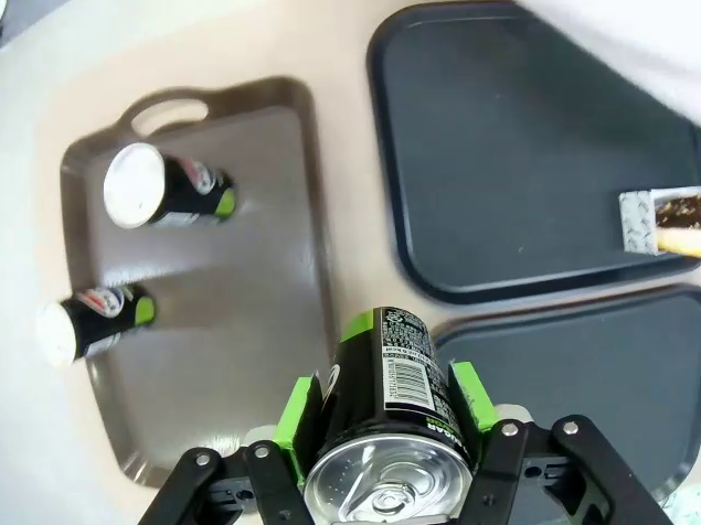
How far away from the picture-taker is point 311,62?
0.310 metres

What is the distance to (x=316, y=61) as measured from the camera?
1.017 feet

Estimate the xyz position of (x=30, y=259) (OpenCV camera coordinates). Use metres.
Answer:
(-0.345, -0.005, 0.335)

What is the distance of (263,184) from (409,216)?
123mm

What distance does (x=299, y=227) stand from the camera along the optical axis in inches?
12.80

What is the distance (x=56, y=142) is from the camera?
0.323 m

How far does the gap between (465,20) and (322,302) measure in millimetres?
281

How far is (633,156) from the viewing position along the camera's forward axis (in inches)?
11.81

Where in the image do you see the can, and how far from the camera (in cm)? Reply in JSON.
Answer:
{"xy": [388, 367], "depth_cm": 13.2}

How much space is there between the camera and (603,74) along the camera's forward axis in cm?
30.3

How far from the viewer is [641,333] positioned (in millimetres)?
306

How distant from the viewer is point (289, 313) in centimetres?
32.9

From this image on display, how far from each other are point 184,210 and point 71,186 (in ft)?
0.582

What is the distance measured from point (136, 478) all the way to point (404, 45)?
1.688 ft

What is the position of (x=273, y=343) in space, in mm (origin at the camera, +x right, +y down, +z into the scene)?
(-66, 69, 331)
